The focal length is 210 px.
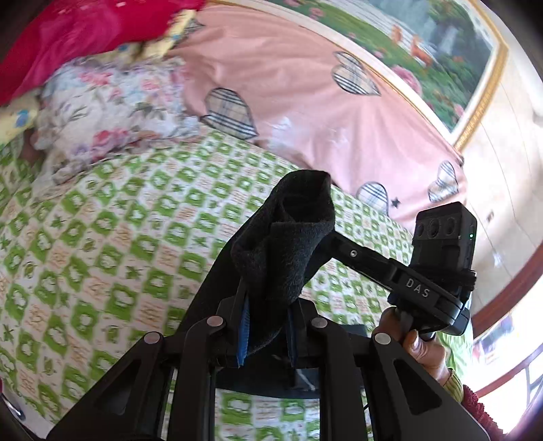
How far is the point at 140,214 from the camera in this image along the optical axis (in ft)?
0.97

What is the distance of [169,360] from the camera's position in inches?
2.52

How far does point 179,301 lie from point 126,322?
0.260ft

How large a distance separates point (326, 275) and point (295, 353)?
367 millimetres

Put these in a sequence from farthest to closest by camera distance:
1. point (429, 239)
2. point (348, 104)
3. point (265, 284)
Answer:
point (348, 104)
point (429, 239)
point (265, 284)

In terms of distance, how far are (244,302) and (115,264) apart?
0.773 feet

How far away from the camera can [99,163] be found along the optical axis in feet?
0.94

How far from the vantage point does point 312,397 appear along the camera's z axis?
20.9 centimetres

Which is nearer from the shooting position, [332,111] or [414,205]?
[332,111]

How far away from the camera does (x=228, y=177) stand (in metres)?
0.46

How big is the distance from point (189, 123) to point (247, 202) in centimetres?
29.1

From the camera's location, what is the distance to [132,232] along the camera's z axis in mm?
270

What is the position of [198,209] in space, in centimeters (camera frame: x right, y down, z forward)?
(-12.4, -3.3, 36.5)

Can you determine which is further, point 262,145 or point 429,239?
point 262,145

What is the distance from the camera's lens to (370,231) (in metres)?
0.60

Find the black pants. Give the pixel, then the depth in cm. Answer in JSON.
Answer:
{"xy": [288, 237], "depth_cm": 9.2}

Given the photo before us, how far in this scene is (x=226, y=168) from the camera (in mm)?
469

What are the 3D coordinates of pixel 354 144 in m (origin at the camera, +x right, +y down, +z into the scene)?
(0.263, -0.249, 0.551)
